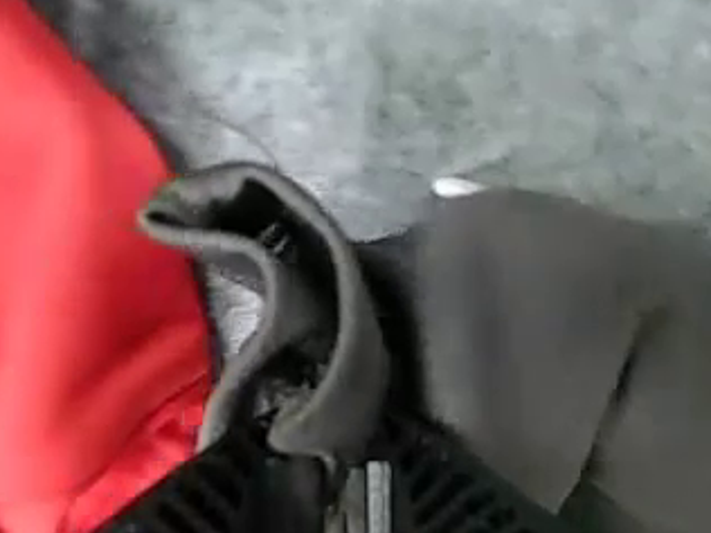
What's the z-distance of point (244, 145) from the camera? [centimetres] 15.3cm.
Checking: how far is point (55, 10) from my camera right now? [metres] 0.144m.
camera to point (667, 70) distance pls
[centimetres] 14.8cm.
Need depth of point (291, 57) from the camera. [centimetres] 14.8cm.
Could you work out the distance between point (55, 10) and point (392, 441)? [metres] 0.077m.
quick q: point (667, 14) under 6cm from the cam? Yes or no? No.
